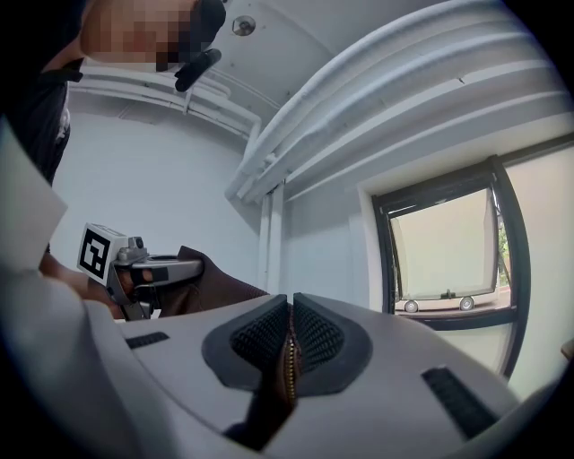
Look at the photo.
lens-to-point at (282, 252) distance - 1.29 meters
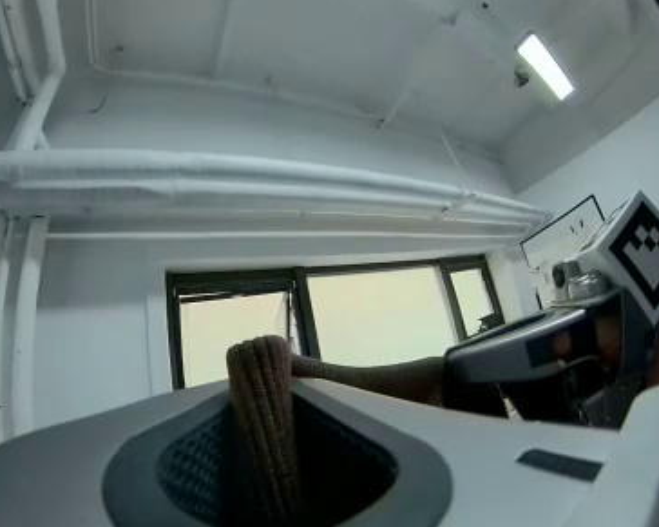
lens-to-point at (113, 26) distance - 1.08 meters
